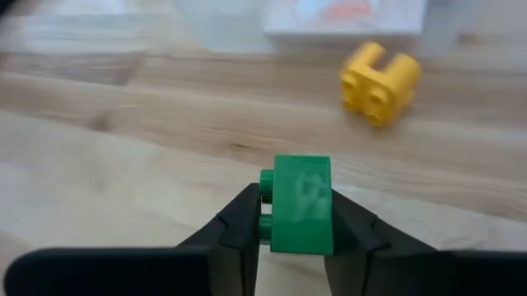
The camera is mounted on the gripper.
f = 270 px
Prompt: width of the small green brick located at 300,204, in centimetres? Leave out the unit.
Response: 1.9

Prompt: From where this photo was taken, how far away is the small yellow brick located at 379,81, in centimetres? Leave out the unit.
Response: 12.2

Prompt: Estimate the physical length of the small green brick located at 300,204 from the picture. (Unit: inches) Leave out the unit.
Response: 1.2

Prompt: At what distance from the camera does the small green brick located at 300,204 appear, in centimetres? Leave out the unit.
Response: 8.5

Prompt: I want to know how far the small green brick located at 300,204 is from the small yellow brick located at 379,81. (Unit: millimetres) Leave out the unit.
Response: 73

